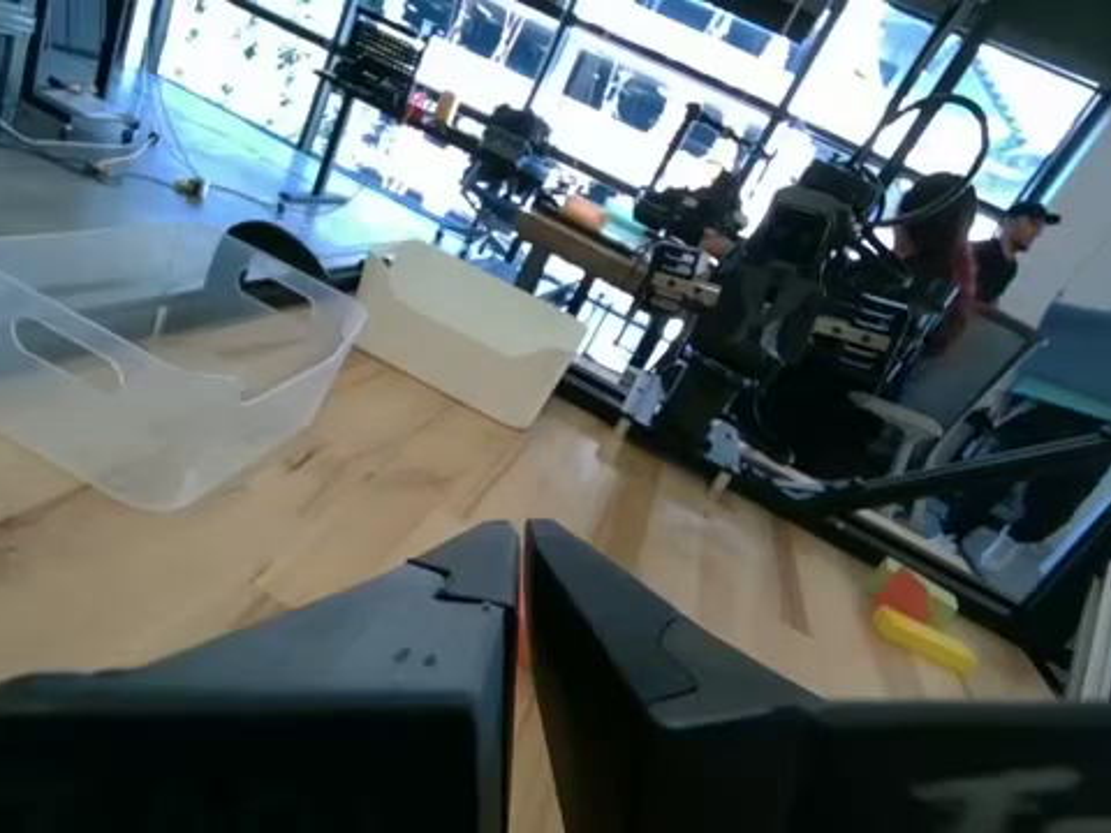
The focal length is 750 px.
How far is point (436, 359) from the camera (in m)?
0.627
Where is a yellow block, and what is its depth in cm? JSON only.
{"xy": [931, 644], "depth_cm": 57.4}
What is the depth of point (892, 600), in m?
0.617
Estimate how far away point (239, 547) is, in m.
0.360
